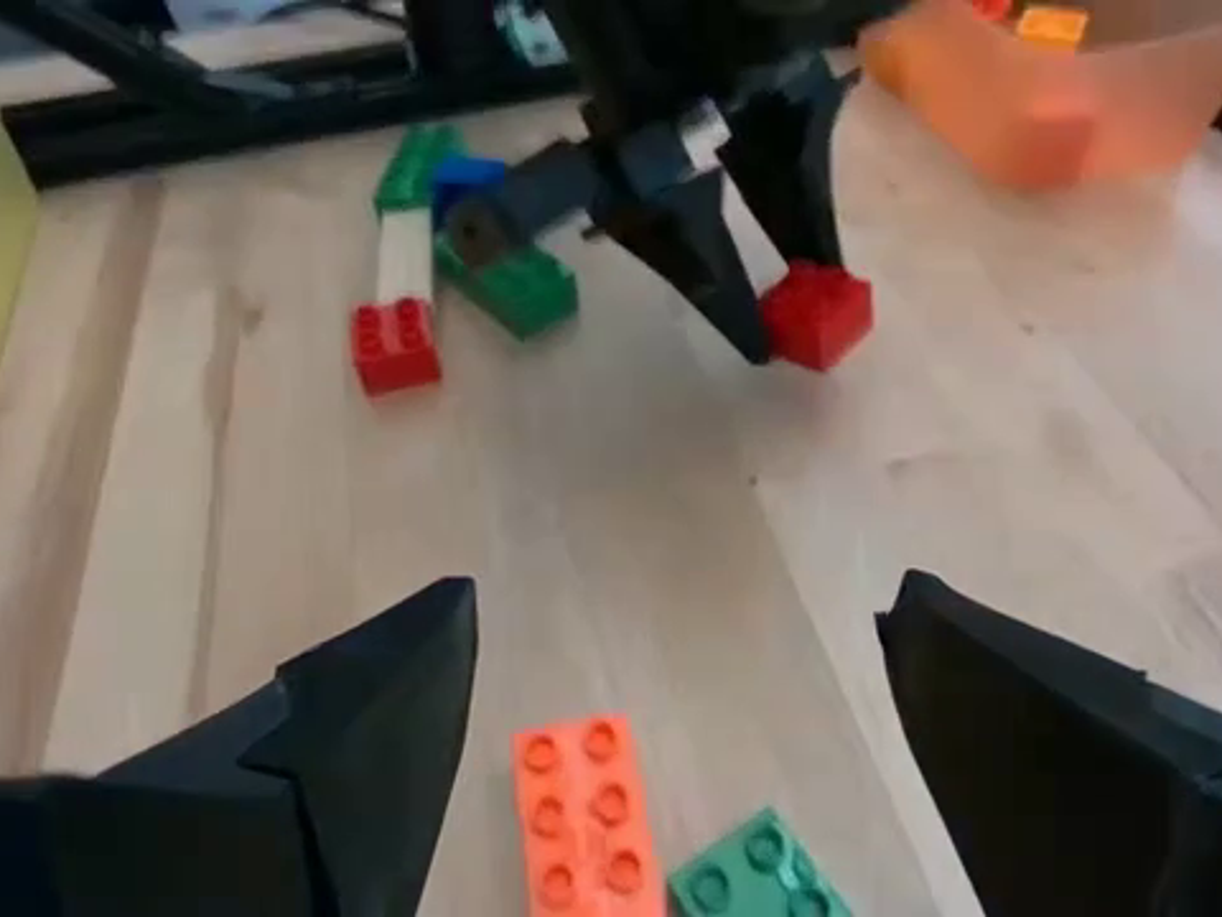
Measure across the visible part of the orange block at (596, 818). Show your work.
Physical size ≈ 3.1 cm
Endpoints: (521, 827), (645, 813)
Apparent size = √((645 − 521)² + (827 − 813)²) = 125 px
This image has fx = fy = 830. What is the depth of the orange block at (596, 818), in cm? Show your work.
Distance from the camera = focal length × physical size / apparent size = 830 × 3.1 / 125 = 20.6 cm
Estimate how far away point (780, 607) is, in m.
0.258
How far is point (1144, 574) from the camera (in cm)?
25.6
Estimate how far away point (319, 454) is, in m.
0.313
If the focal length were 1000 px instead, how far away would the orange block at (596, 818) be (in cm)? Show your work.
Distance from the camera = focal length × physical size / apparent size = 1000 × 3.1 / 125 = 24.8 cm
